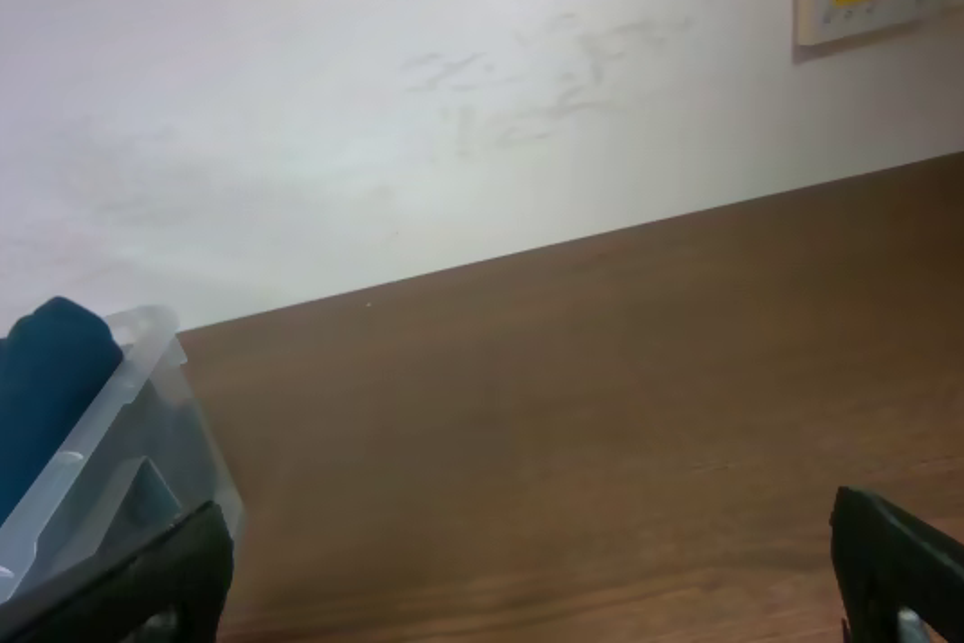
[INFO] fingertip plane to the blue garment at pixel (20,382): 12 cm.
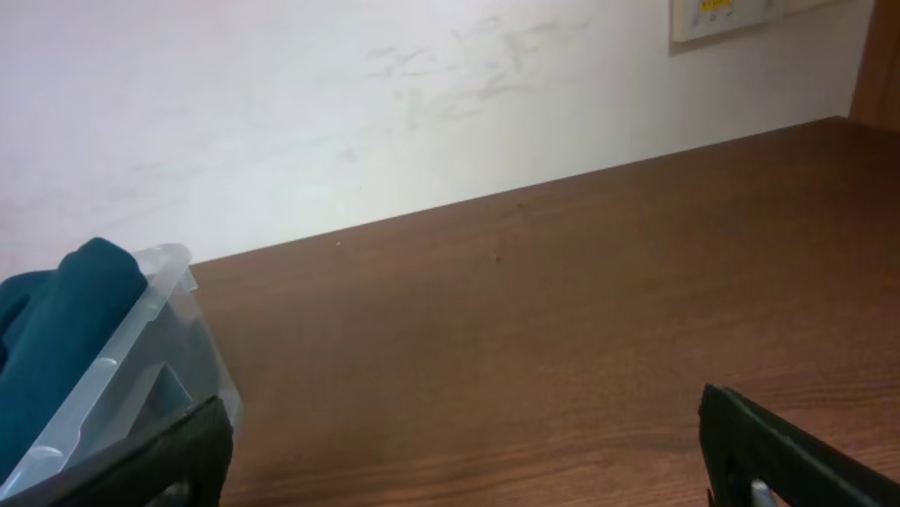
[INFO] fingertip plane to the teal garment at pixel (66,304): 12 cm.
